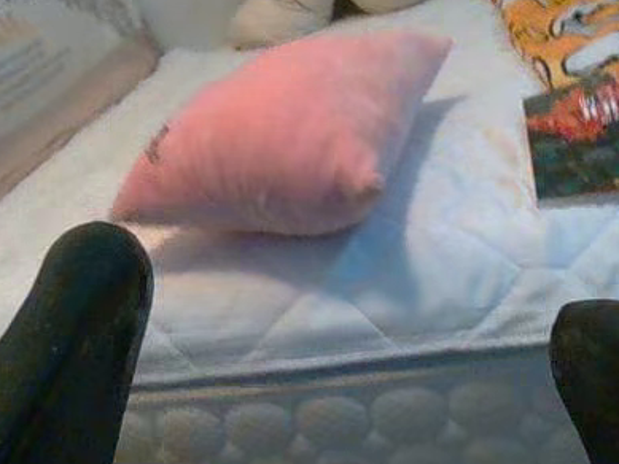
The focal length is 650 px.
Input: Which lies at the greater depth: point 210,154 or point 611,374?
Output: Looks like point 210,154.
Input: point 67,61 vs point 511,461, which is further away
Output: I'd go with point 67,61.
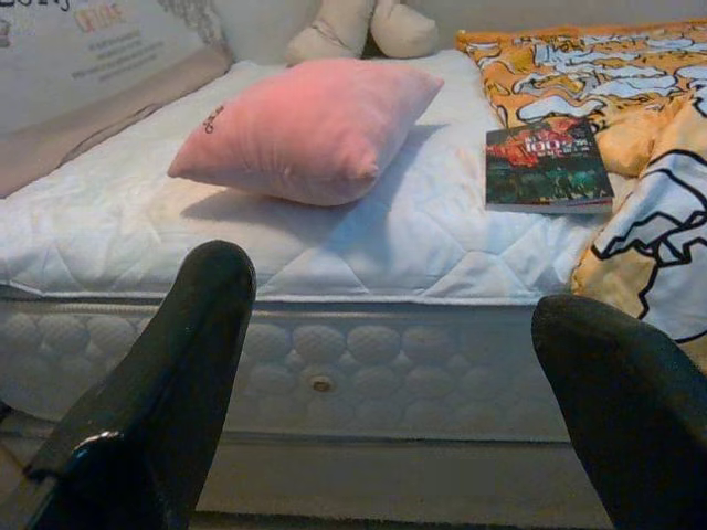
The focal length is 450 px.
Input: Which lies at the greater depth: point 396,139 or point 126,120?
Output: Looks like point 126,120.
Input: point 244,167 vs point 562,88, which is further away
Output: I'd go with point 562,88.
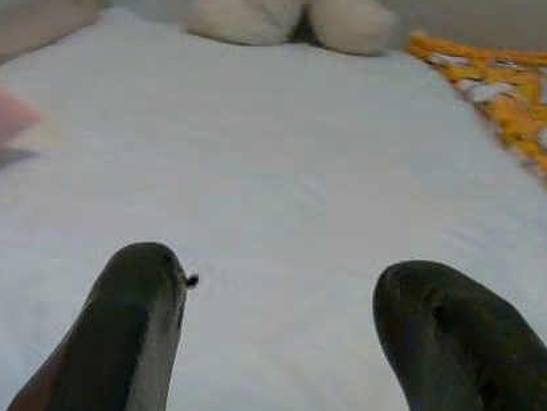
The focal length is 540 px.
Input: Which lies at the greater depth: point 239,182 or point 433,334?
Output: Looks like point 239,182.
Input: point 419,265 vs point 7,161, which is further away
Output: I'd go with point 7,161.
